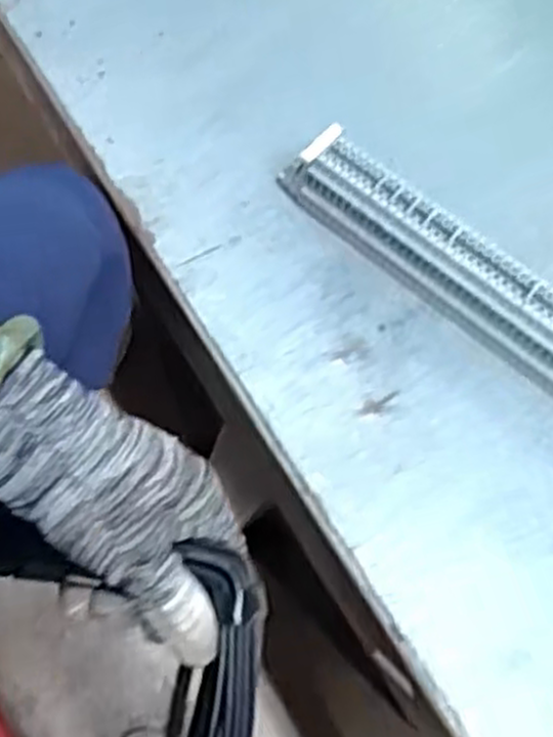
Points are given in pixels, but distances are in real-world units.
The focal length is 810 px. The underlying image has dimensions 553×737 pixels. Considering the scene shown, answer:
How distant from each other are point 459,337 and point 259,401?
0.149m

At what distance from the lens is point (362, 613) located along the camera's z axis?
54.3 centimetres

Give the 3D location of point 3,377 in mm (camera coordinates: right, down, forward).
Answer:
(-106, 3, 312)

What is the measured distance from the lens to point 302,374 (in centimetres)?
55.0

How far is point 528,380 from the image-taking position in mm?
585

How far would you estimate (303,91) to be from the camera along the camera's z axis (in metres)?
0.644

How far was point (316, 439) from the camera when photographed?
536 millimetres

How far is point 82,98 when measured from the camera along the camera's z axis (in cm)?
58.9

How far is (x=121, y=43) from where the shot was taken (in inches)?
24.27

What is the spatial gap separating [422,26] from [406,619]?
471mm

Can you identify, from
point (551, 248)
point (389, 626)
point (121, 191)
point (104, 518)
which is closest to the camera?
point (104, 518)

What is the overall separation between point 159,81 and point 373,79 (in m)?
0.180

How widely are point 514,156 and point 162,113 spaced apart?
286 mm

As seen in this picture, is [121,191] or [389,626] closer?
[389,626]

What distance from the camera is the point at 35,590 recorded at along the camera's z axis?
88.8 cm

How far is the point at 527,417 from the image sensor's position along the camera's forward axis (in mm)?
578

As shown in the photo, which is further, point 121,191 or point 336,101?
point 336,101

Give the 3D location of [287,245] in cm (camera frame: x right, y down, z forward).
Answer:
(0.7, -9.0, 58.1)

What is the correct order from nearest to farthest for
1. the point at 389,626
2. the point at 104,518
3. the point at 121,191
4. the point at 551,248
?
the point at 104,518, the point at 389,626, the point at 121,191, the point at 551,248

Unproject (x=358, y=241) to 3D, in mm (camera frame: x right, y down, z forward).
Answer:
(57, -93, 588)

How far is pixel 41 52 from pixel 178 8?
0.130 m

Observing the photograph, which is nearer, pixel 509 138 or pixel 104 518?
pixel 104 518

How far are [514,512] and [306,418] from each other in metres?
0.135
